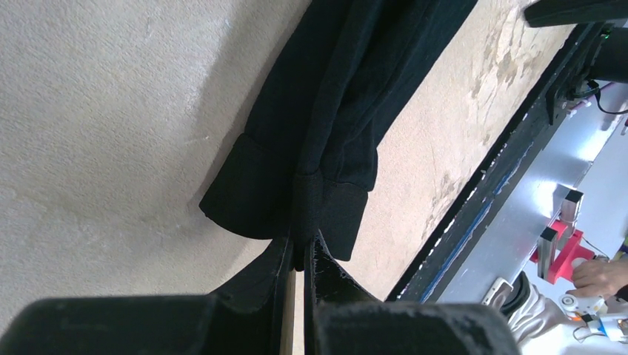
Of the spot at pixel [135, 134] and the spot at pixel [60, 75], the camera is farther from the spot at pixel [135, 134].
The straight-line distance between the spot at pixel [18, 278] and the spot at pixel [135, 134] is 65 millimetres.
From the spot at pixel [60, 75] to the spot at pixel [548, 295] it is 1315 millimetres.
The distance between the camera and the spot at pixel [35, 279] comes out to 117 millimetres.
